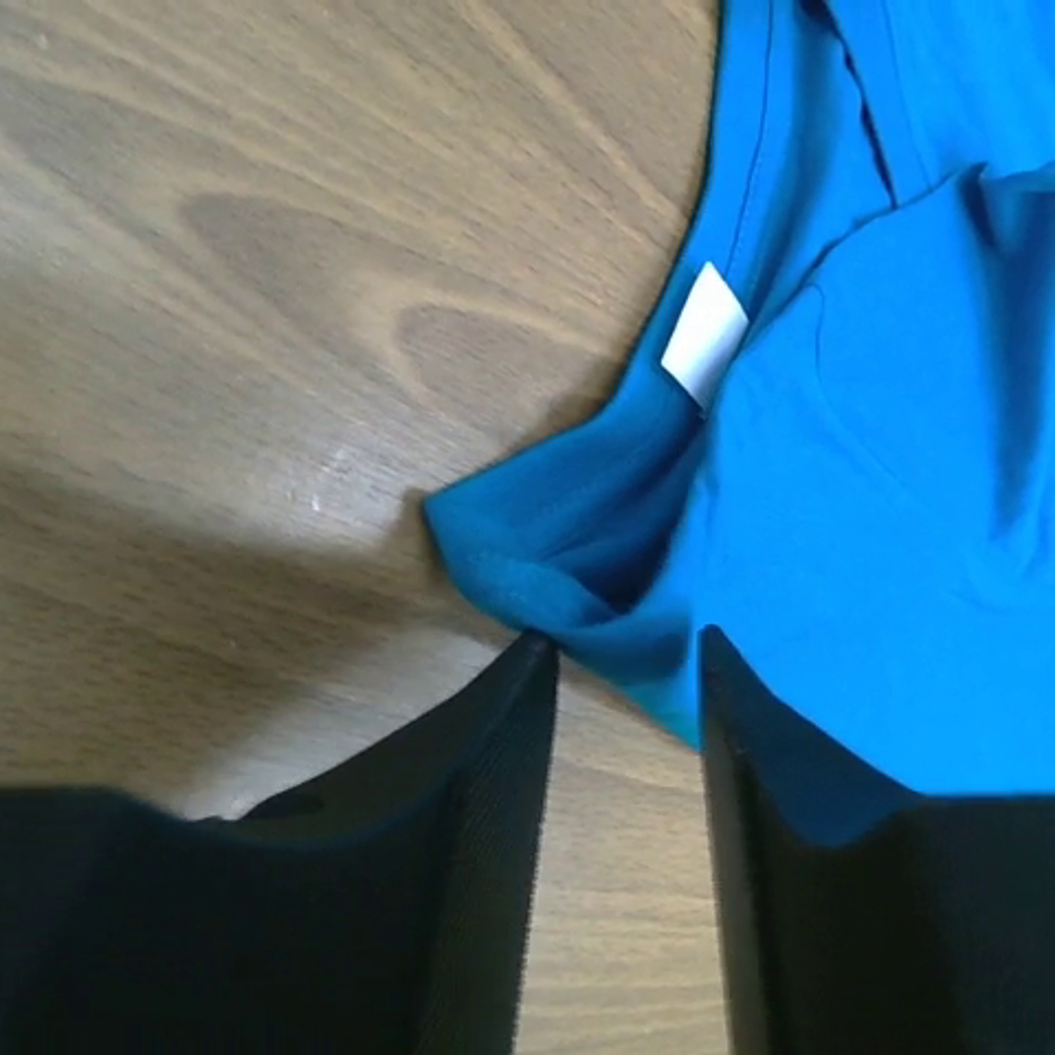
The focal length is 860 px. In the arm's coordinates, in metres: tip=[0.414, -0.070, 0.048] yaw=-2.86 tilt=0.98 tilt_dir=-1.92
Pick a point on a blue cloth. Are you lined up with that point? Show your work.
Blue cloth: at (987, 506)
Where the gripper would land, going straight down: (603, 640)
Gap right in the image ≈ 0.161 m
Gap up in the image ≈ 0.012 m
Image right, in the arm's axes = (cos(yaw), sin(yaw)) = (cos(-2.86), sin(-2.86)) = (-0.961, -0.278)
Image up, in the arm's axes = (-sin(yaw), cos(yaw)) = (0.278, -0.961)
Move = gap right · image right + gap up · image up = 0.161 · (-0.961, -0.278) + 0.012 · (0.278, -0.961) = (-0.151, -0.056) m
Target = tip + move = (0.414, -0.070) + (-0.151, -0.056) = (0.263, -0.126) m
Length of the move = √((-0.151)² + (-0.056)²) = 0.161 m
Lined up (within 0.02 m)? 0.161 ≥ 0.02, so no
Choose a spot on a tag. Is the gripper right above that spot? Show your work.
Tag: at (708, 330)
Where the gripper would land, going straight down: (603, 640)
Gap right in the image ≈ 0.044 m
Gap up in the image ≈ 0.058 m
Image right, in the arm's axes = (cos(yaw), sin(yaw)) = (cos(-2.86), sin(-2.86)) = (-0.961, -0.278)
Image up, in the arm's axes = (-sin(yaw), cos(yaw)) = (0.278, -0.961)
Move = gap right · image right + gap up · image up = 0.044 · (-0.961, -0.278) + 0.058 · (0.278, -0.961) = (-0.026, -0.068) m
Target = tip + move = (0.414, -0.070) + (-0.026, -0.068) = (0.388, -0.138) m
Length of the move = √((-0.026)² + (-0.068)²) = 0.073 m
Lined up (within 0.02 m)? 0.073 ≥ 0.02, so no
